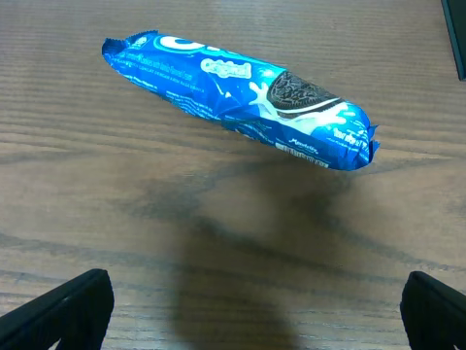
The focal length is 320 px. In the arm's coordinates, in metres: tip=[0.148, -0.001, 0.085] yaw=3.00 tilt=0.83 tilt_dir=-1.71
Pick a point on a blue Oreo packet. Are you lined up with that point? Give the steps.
Blue Oreo packet: pixel (229, 87)
Where the gripper would land if it went straight down: (253, 293)
Offset right in the image ≈ -0.016 m
Offset up in the image ≈ 0.118 m
Image right, in the arm's axes = (cos(yaw), sin(yaw)) = (cos(3.00), sin(3.00)) = (-0.990, 0.141)
Image up, in the arm's axes = (-sin(yaw), cos(yaw)) = (-0.141, -0.990)
Move = offset right × image right + offset up × image up = -0.016 × (-0.990, 0.141) + 0.118 × (-0.141, -0.990) = (-0.001, -0.119) m
Goal = tip + move = (0.148, -0.001) + (-0.001, -0.119) = (0.147, -0.120) m
Length of the move = √((-0.001)² + (-0.119)²) = 0.119 m
Lined up (within 0.02 m)? 0.119 ≥ 0.02, so no
